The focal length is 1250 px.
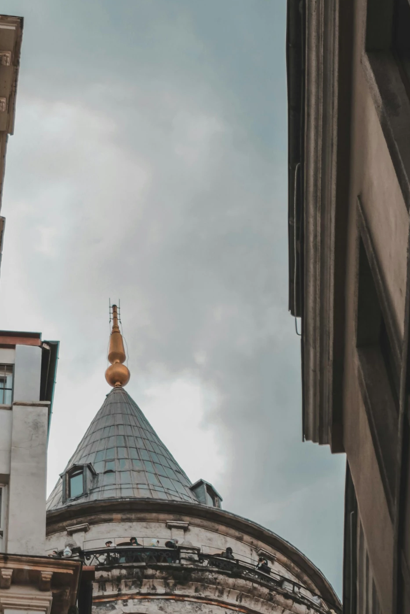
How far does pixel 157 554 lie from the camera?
143 feet

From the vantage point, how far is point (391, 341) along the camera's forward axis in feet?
35.2

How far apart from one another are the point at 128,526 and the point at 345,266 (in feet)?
119

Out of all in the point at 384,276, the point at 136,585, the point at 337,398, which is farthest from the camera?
the point at 136,585

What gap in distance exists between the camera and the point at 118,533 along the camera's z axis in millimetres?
47476

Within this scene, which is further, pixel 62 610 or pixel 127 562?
pixel 127 562

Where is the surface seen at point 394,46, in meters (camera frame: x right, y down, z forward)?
(1.60, -2.20, 10.66)

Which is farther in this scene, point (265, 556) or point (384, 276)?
point (265, 556)

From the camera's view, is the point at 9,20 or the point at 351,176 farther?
the point at 9,20

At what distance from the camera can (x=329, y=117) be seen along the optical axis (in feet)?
41.5

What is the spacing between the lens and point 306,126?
531 inches

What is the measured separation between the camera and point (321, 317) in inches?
558

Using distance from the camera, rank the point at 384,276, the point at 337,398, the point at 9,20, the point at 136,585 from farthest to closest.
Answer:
the point at 136,585, the point at 9,20, the point at 337,398, the point at 384,276

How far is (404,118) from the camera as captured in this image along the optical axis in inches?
382

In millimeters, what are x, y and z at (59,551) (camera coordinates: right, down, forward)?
(-5356, 9008, 45328)

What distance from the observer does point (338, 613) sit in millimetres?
46072

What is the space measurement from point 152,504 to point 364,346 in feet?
121

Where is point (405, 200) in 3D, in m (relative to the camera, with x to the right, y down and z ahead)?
(1.48, -0.79, 9.31)

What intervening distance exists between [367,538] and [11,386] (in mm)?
12992

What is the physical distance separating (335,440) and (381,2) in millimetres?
5495

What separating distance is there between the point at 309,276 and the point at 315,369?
1.17 metres

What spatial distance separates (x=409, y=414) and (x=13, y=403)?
49.6ft

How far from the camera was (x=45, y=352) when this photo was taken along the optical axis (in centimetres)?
2557
